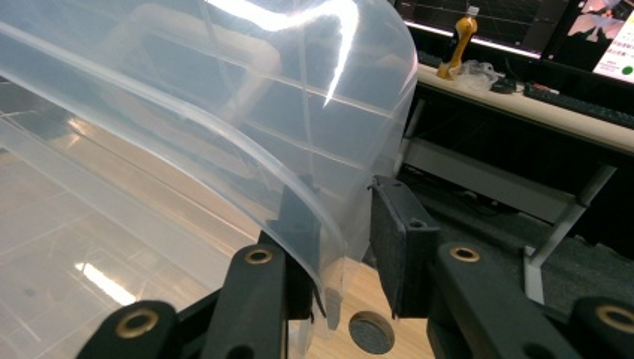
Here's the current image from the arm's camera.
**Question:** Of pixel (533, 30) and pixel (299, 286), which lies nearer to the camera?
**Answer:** Pixel (299, 286).

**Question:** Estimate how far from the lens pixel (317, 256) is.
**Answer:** 8.6 cm.

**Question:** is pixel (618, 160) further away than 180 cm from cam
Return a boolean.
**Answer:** False

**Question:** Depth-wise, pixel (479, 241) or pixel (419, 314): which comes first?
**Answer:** Pixel (419, 314).

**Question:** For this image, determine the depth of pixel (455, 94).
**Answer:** 92.3 cm.

